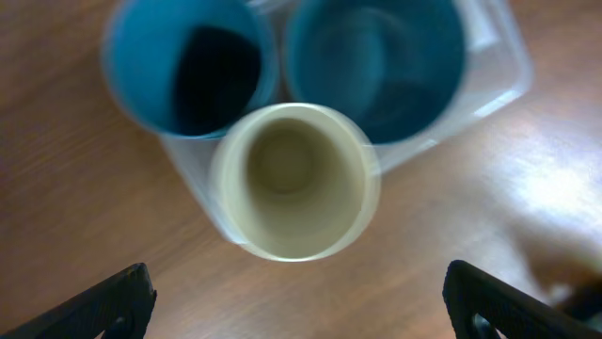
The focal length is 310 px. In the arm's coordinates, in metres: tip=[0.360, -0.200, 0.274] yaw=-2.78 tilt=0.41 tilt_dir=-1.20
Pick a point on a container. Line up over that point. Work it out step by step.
Container: at (499, 76)
Spot straight below the gripper: (301, 187)
Gap right in the picture ≈ 0.240 m
Gap up in the picture ≈ 0.139 m
Picture right, in the arm's axes = (cos(yaw), sin(yaw)) = (cos(-2.78), sin(-2.78)) = (-0.935, -0.354)
Picture up, in the arm's axes = (-sin(yaw), cos(yaw)) = (0.354, -0.935)
Move = gap right × picture right + gap up × picture up = 0.240 × (-0.935, -0.354) + 0.139 × (0.354, -0.935) = (-0.175, -0.215) m
Goal = tip + move = (0.360, -0.200) + (-0.175, -0.215) = (0.185, -0.415) m
Length of the move = √((-0.175)² + (-0.215)²) = 0.277 m
Lined up before moving (within 0.02 m)? 0.277 ≥ 0.02, so no
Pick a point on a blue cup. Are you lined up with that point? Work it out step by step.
Blue cup: at (374, 59)
Spot straight below the gripper: (301, 187)
Gap right in the picture ≈ 0.081 m
Gap up in the picture ≈ 0.148 m
Picture right, in the arm's axes = (cos(yaw), sin(yaw)) = (cos(-2.78), sin(-2.78)) = (-0.935, -0.354)
Picture up, in the arm's axes = (-sin(yaw), cos(yaw)) = (0.354, -0.935)
Move = gap right × picture right + gap up × picture up = 0.081 × (-0.935, -0.354) + 0.148 × (0.354, -0.935) = (-0.023, -0.167) m
Goal = tip + move = (0.360, -0.200) + (-0.023, -0.167) = (0.337, -0.367) m
Length of the move = √((-0.023)² + (-0.167)²) = 0.169 m
Lined up (within 0.02 m)? 0.169 ≥ 0.02, so no
